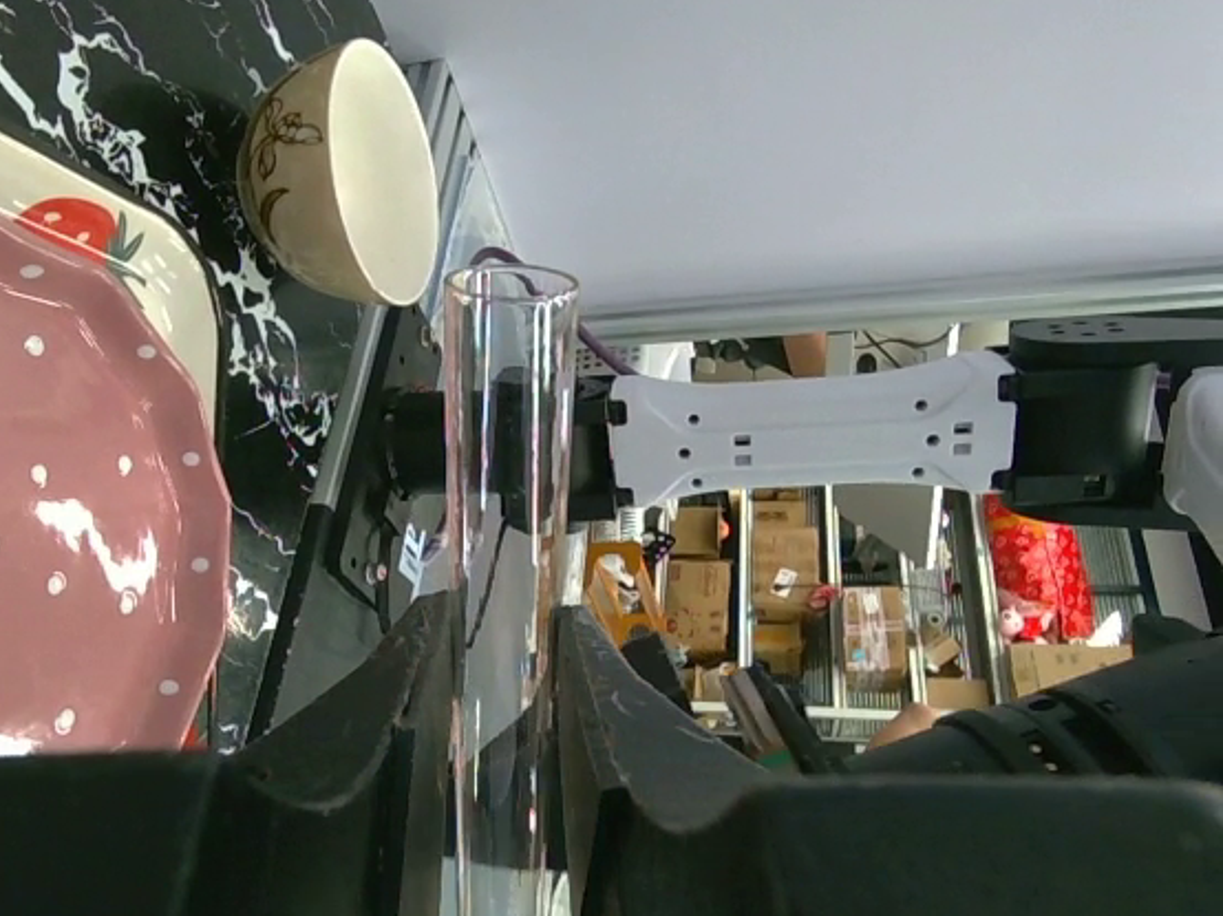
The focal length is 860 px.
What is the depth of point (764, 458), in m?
0.441
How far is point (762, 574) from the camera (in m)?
3.706
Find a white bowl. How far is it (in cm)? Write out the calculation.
Position in the image: (303, 179)
Edges: (330, 48), (344, 297)
Size in pixels = sqrt((344 - 330)**2 + (297 - 48)**2) = 249 px
True size ~ 10.3 cm
Depth = focal length * true size / size in pixels = 860 * 10.3 / 249 = 35.6 cm
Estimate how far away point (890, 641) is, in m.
3.491
